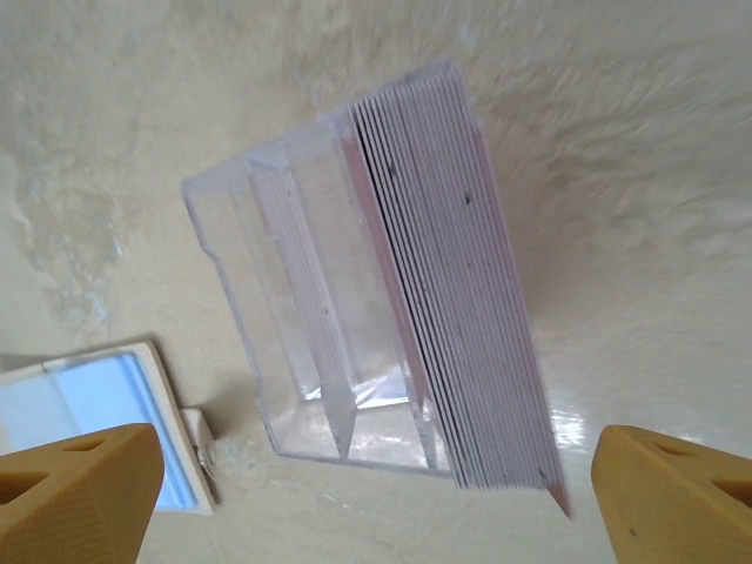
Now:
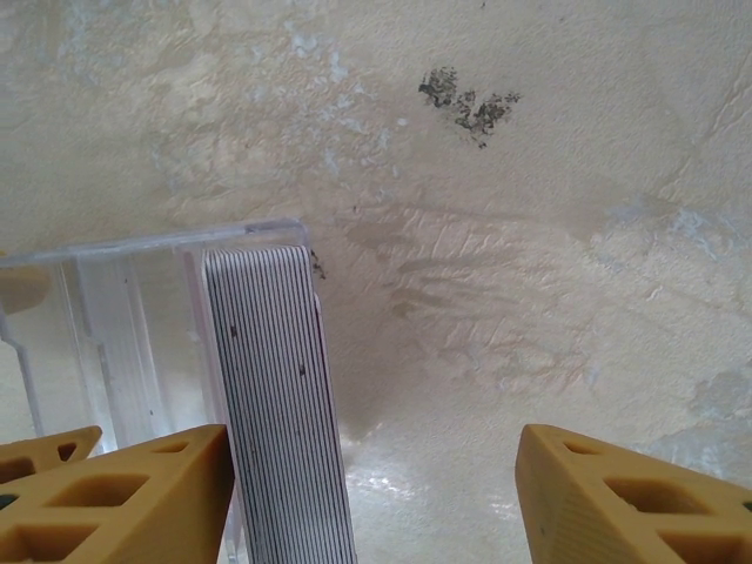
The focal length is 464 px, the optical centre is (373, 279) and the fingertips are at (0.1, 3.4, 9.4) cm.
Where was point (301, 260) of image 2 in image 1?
[456, 82]
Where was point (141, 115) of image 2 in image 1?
[279, 39]
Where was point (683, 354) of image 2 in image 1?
out of view
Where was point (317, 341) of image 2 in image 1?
[481, 164]
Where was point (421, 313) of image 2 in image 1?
[584, 181]
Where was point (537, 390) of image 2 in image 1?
[742, 249]
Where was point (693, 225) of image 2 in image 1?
out of view
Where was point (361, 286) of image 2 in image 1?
[512, 164]
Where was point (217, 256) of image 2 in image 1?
[367, 100]
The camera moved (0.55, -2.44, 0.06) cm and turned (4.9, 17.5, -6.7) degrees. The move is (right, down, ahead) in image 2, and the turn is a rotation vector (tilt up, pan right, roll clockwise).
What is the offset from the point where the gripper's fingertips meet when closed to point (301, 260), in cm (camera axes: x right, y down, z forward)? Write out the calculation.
Same point in image 1: (456, 82)
Lens distortion: small
Without the rotation = (456, 82) rotated by (-4.9, -17.5, 6.7) degrees = (332, 132)
Disparity in y = 132 - 260 = -128 px
Pixels from centre = 132 - 279 = -147 px
Depth = (focal length * move down - pixels from centre * move ahead) / disparity = (464 * (-2.44) - (-147) * 0.06) / (-128) = (-1132.16 - (-8.82)) / (-128) = -1123.34 / (-128) = 8.8 cm
Right of the camera = (x - centre x) * depth / focal length = (301 - 373) * 8.8 / 464 = -1.4 cm
Down from the camera = (y - centre y) * depth / focal length = (260 - 279) * 8.8 / 464 = -0.4 cm
Offset = (right, down, depth) - fingertips = (-1.4, -0.4, 8.8) - (0.1, 3.4, 9.4) = (-1.5, -3.8, -0.6) cm
Between the fingers? no
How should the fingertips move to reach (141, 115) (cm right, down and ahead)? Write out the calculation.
Same point in image 1: (279, 39)
Lens distortion: small
Without the rotation = (279, 39) rotated by (-4.9, -17.5, 6.7) degrees = (155, 47)
Disparity in y = 47 - 115 = -68 px
Pixels from centre = 47 - 279 = -232 px
Depth = (focal length * move down - pixels from centre * move ahead) / disparity = (464 * (-2.44) - (-232) * 0.06) / (-68) = (-1132.16 - (-13.92)) / (-68) = -1118.24 / (-68) = 16.4 cm
Right of the camera = (x - centre x) * depth / focal length = (141 - 373) * 16.4 / 464 = -8.2 cm
Down from the camera = (y - centre y) * depth / focal length = (115 - 279) * 16.4 / 464 = -5.8 cm
Offset = (right, down, depth) - fingertips = (-8.2, -5.8, 16.4) - (0.1, 3.4, 9.4) = (-8.3, -9.2, 7.0) cm
Between the fingers? no
